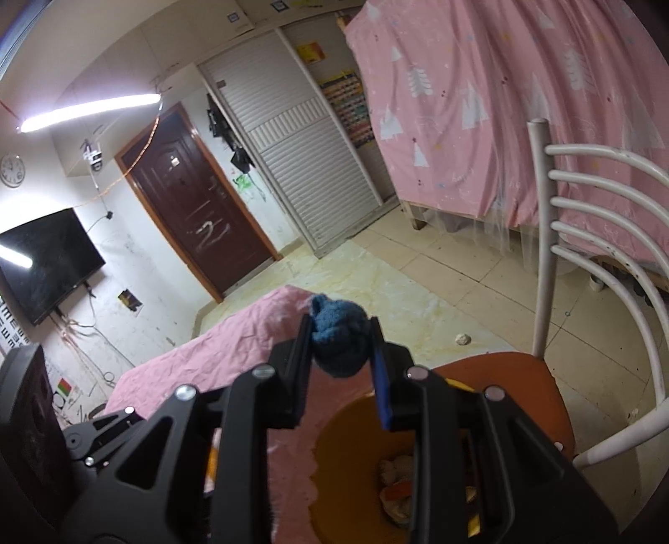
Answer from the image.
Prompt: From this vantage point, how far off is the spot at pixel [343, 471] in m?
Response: From the viewpoint of this photo, the spot at pixel [343, 471] is 0.27 m away.

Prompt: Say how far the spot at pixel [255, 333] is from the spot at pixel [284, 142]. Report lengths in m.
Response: The 3D distance between the spot at pixel [255, 333] and the spot at pixel [284, 142] comes to 1.86 m.

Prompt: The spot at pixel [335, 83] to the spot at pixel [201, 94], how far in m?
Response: Straight-line distance, the spot at pixel [335, 83] to the spot at pixel [201, 94]: 1.33 m.

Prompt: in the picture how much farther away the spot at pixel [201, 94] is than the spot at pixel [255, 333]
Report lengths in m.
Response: From the viewpoint, the spot at pixel [201, 94] is farther than the spot at pixel [255, 333] by approximately 1.55 m.

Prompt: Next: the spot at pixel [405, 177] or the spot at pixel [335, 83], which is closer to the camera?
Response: Weighing the spot at pixel [405, 177] against the spot at pixel [335, 83] for camera distance, the nearer is the spot at pixel [405, 177].

